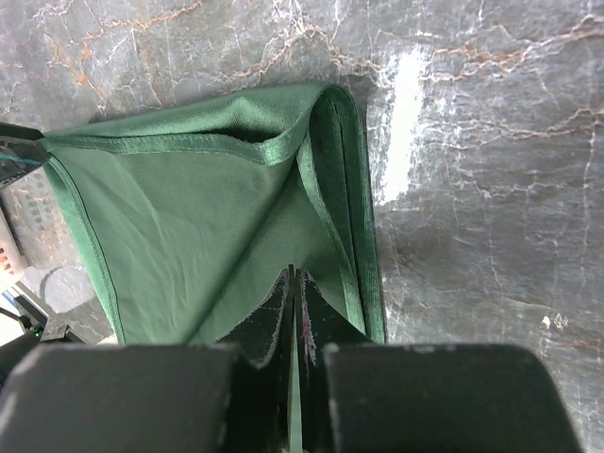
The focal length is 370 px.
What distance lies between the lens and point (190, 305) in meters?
0.213

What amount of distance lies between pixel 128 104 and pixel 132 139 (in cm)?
2.6

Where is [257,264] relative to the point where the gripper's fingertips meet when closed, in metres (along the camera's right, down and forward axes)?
(-0.018, -0.003, 0.022)

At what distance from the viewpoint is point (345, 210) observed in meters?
0.129

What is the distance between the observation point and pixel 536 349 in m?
0.112

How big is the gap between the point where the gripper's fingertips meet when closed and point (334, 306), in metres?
0.020

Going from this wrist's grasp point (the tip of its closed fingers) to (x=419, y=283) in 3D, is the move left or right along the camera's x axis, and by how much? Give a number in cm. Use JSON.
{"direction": "right", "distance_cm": 4.3}

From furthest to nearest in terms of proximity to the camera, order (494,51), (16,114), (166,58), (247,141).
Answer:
(16,114), (166,58), (247,141), (494,51)

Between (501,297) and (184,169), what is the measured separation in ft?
0.452

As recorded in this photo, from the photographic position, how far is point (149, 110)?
18.2 cm

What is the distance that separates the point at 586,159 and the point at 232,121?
0.351 ft

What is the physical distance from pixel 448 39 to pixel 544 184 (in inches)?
1.77

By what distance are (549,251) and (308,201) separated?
77mm

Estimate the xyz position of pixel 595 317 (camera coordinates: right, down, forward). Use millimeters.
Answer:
(80, 25, 99)

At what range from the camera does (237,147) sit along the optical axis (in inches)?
5.14

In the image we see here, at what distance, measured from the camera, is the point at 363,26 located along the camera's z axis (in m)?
0.106

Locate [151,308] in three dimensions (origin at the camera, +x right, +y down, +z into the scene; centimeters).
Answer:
(-10.6, 5.7, 26.1)

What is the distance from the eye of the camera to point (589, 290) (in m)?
0.098

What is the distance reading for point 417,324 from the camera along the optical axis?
0.135 meters

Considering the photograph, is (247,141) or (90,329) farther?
(90,329)

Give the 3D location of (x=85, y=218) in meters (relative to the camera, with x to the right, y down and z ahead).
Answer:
(-0.151, -0.006, 0.258)

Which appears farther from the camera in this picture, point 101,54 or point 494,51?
point 101,54

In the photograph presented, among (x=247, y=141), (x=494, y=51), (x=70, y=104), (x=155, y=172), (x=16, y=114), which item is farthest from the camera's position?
(x=16, y=114)

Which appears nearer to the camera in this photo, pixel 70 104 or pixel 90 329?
pixel 70 104

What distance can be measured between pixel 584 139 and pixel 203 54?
131mm

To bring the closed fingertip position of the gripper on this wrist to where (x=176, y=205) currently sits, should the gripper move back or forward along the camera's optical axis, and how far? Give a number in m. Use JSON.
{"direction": "forward", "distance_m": 0.039}

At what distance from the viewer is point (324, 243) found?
0.465ft
